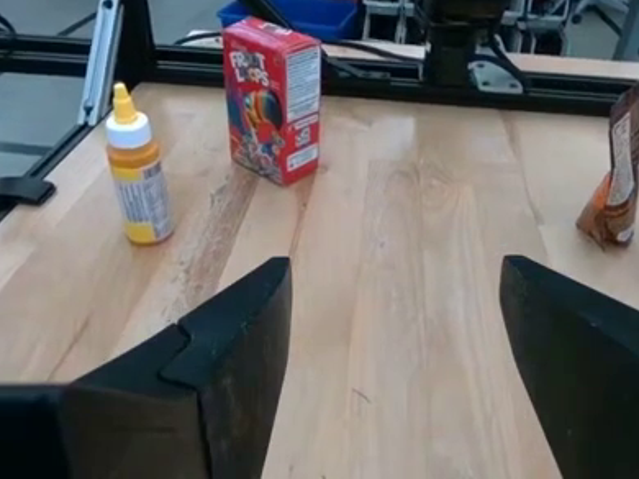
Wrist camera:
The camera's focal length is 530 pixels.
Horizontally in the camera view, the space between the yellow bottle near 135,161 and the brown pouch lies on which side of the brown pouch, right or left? left
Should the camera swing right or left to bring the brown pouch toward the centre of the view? right
